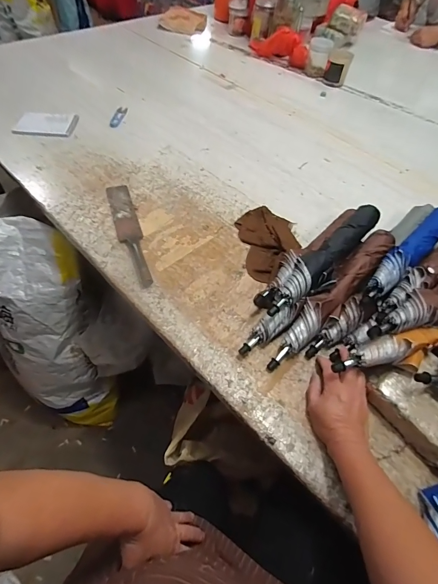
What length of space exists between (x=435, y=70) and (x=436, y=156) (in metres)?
1.168

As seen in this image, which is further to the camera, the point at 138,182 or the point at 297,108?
the point at 297,108

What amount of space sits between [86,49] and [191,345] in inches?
54.80

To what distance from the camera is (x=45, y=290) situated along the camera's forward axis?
79.9cm

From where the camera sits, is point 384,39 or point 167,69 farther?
point 384,39

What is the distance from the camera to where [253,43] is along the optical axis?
1388 millimetres

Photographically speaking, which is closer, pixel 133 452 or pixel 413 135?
pixel 413 135

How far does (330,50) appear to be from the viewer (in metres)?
1.194

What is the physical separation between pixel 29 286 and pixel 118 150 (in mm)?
421

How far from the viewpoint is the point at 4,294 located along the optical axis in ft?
2.532

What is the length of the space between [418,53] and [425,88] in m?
0.190

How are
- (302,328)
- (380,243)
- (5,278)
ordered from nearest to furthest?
(302,328) < (380,243) < (5,278)

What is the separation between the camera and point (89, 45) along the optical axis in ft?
4.357

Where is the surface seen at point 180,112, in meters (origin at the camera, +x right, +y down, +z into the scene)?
(-0.120, -0.565, 1.027)

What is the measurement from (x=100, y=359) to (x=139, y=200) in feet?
1.639

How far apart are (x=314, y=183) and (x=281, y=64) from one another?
810 millimetres

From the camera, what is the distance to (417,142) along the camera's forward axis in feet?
3.295

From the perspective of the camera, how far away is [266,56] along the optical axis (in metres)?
1.336

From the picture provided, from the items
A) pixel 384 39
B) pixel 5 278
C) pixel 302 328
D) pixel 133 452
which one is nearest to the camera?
pixel 302 328

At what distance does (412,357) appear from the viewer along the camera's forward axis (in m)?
0.483

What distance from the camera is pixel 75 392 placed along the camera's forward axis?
1.056m

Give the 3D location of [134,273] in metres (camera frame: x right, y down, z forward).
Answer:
(-0.163, -0.036, 0.628)

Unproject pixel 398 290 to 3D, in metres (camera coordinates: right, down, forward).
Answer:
(0.305, -0.003, 0.555)
